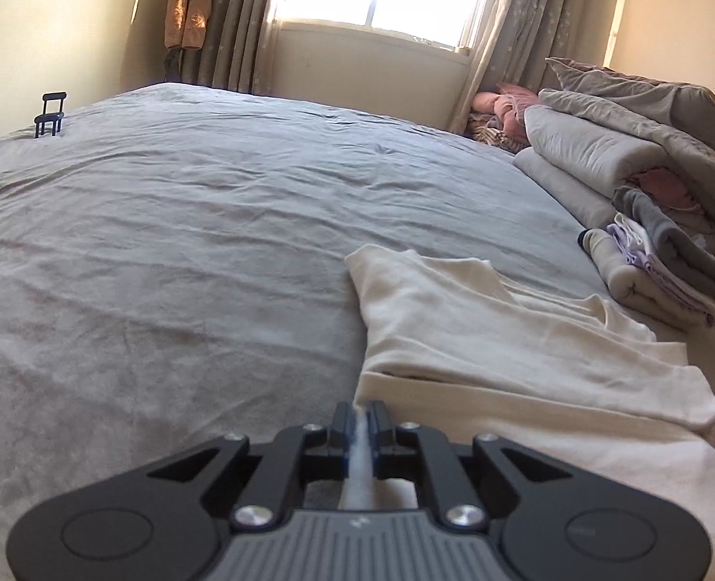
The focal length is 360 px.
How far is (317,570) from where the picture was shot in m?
0.04

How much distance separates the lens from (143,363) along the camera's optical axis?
15.9 cm

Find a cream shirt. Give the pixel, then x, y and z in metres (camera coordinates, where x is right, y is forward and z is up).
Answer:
[485,323], at (0.086, 0.234, -0.021)

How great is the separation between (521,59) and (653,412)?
237.0cm

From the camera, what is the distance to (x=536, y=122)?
0.90m

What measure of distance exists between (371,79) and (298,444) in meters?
2.44

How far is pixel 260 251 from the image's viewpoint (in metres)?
0.27

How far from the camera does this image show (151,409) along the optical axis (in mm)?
140

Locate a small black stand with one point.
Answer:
(50, 115)

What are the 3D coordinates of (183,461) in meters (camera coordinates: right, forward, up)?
(-0.043, 0.074, -0.041)

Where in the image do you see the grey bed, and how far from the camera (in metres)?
(170, 226), 0.279 metres

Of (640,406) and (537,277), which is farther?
(537,277)

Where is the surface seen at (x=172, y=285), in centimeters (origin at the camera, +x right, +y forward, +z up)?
(-12.1, 21.5, 0.5)

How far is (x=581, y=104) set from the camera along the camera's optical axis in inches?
29.38

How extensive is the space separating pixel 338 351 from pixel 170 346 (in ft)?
0.31

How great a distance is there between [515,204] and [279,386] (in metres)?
0.57

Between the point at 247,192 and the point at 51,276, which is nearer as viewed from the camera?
the point at 51,276

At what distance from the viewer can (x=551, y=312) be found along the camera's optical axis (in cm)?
29.0

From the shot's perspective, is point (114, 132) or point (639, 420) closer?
point (639, 420)

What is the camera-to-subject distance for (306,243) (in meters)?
0.30
